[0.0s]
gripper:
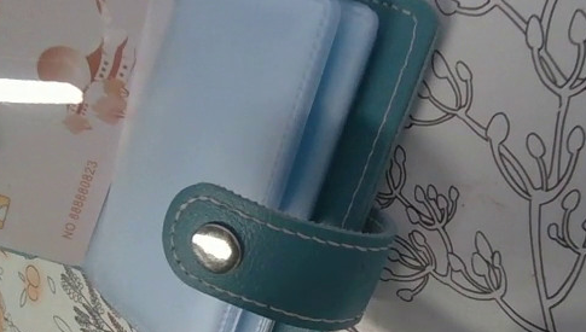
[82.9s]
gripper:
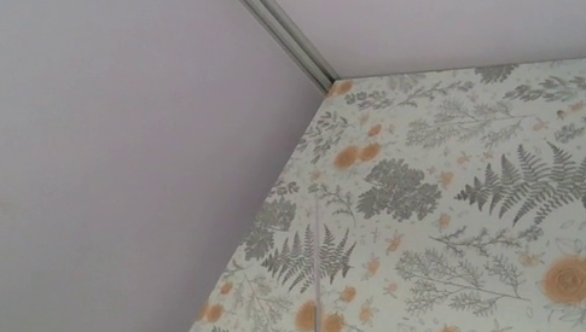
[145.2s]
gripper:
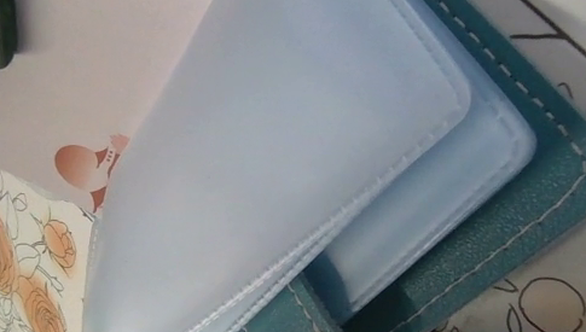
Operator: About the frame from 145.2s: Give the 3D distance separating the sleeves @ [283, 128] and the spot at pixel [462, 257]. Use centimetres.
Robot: The distance is about 3.3 cm.
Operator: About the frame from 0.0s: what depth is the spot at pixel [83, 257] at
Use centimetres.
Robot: Looks like 15.3 cm.
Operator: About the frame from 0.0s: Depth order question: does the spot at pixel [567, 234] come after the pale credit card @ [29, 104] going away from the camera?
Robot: No.
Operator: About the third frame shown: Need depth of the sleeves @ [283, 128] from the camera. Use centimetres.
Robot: The camera is 7.9 cm from the sleeves @ [283, 128].
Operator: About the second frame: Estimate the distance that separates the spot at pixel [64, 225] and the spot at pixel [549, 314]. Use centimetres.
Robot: Straight line: 57.3 cm.
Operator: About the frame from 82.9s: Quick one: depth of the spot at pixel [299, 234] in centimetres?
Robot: Approximately 70.3 cm.
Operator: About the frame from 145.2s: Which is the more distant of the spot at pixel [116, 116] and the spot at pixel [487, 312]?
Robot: Probably the spot at pixel [116, 116].
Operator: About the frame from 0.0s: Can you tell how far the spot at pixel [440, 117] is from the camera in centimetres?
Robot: That's 10.4 cm.
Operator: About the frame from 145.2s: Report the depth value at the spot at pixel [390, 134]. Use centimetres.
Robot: Roughly 6.9 cm.
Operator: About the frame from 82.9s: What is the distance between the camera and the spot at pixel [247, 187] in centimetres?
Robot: The depth is 84.0 cm.
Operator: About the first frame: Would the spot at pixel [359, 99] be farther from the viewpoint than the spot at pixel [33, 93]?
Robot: No.
